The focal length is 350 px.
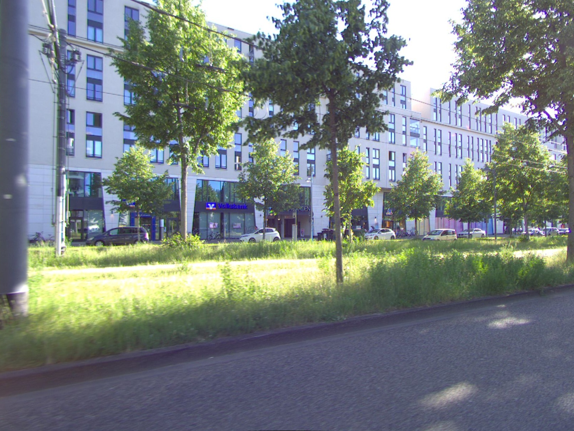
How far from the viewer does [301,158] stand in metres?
49.2

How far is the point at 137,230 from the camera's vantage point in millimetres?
26149

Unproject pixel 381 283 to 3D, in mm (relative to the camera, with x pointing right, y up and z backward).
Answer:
(1612, -1109, -6017)

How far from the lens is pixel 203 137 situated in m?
18.2

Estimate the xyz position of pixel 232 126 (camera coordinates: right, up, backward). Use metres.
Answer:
(-0.91, 1.41, -5.86)

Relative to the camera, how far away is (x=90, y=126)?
3971 centimetres

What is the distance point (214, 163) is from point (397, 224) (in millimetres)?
32142

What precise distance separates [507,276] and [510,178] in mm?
27592

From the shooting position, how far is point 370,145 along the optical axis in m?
53.2

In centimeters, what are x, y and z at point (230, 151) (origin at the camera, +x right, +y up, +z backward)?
(-701, 767, -4393)

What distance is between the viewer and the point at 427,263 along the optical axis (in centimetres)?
676

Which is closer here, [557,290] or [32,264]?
[32,264]

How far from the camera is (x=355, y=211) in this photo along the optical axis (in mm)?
53986

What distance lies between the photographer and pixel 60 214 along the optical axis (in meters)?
13.6

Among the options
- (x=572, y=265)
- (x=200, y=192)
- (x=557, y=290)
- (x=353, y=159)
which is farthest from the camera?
(x=200, y=192)

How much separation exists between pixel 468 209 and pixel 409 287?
1711 inches

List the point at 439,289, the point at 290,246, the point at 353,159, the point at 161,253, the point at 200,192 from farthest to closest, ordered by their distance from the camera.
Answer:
the point at 200,192
the point at 353,159
the point at 290,246
the point at 161,253
the point at 439,289

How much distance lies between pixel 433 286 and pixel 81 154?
38.3 meters

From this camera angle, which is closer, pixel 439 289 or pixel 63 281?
pixel 439 289

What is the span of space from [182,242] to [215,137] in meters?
5.35

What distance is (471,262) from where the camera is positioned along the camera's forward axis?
7.51 meters

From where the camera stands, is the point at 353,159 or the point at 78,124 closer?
the point at 353,159

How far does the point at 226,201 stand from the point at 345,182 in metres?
25.3
